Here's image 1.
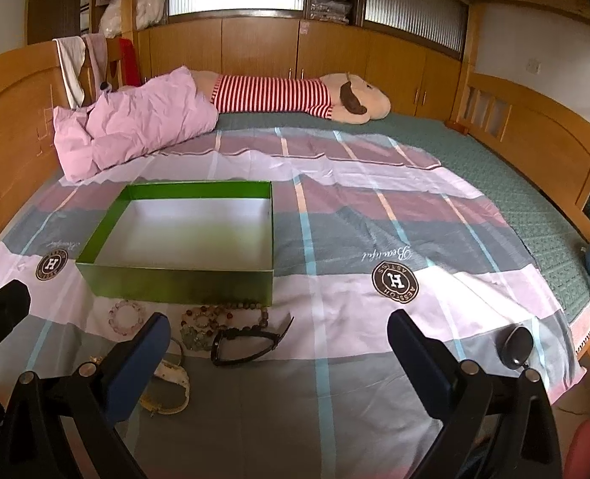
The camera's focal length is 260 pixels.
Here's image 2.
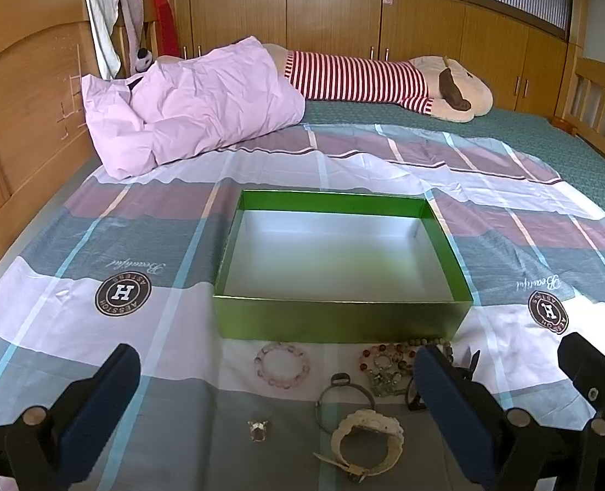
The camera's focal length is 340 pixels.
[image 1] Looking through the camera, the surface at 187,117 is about 27.5in away.
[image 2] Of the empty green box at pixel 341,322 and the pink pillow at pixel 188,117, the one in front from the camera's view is the empty green box.
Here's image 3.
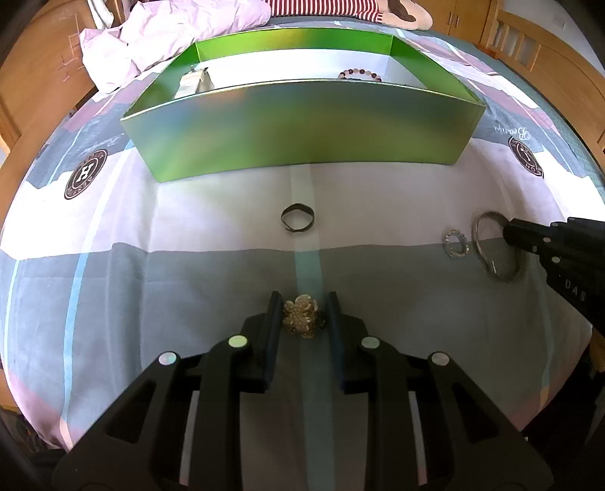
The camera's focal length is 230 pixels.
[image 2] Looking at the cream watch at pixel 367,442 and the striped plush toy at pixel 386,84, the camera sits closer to the cream watch.
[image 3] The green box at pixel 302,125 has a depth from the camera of 5.5in.
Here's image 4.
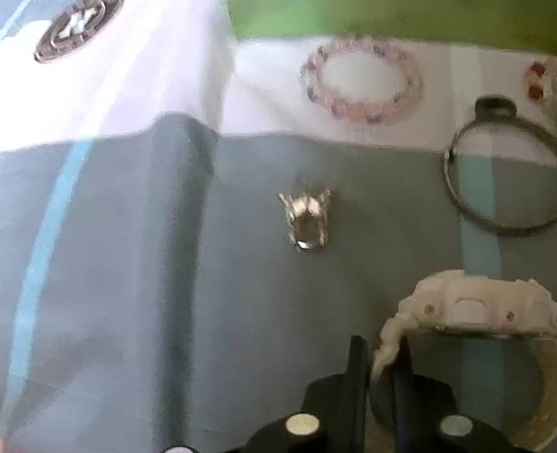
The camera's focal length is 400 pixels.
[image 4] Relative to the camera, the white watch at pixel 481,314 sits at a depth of 3.6in.
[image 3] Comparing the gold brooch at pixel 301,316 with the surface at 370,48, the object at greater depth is the surface at 370,48.
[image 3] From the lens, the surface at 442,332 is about 4.5in away.
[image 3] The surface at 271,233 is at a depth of 5.7in.
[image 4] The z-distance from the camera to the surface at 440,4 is 6.3in.
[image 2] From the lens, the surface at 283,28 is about 44.7in away.
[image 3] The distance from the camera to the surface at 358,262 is 5.4in.
